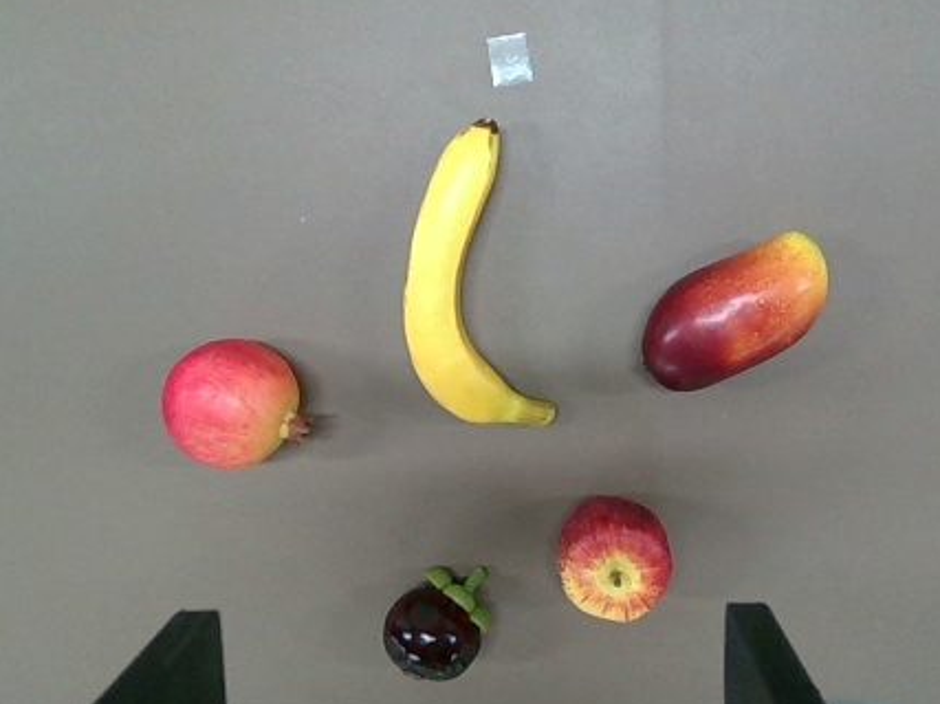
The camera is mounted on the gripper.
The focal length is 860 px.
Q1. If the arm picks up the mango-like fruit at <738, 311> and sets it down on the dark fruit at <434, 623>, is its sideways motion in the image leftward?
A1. yes

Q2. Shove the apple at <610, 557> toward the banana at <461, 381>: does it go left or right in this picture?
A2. left

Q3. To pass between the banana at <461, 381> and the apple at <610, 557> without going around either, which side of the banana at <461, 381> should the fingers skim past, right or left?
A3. right

